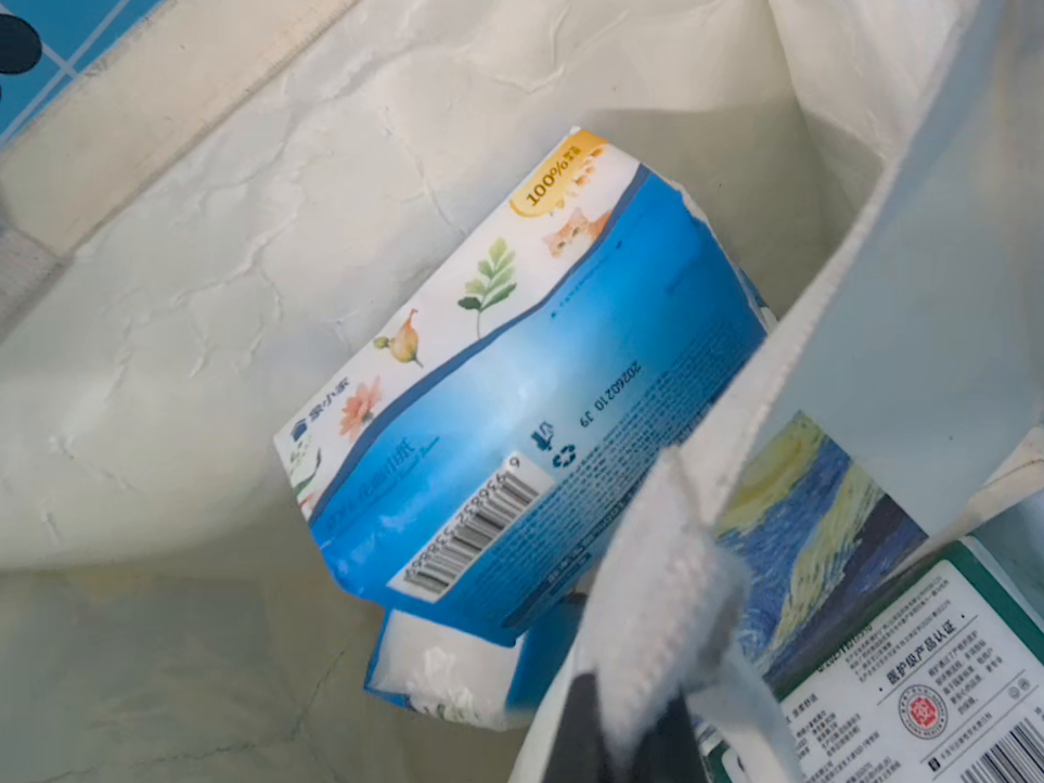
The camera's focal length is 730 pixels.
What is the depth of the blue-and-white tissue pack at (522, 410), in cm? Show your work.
True size ≈ 13.5 cm
Opposite edges: (347, 590), (706, 222)
Apparent size = √((706 − 347)² + (590 − 222)²) = 514 px
Depth = focal length × true size ÷ apparent size = 730 × 13.5 ÷ 514 = 19.2 cm
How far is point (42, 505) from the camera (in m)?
0.241
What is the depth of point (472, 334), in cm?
20.6
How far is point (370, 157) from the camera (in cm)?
22.6
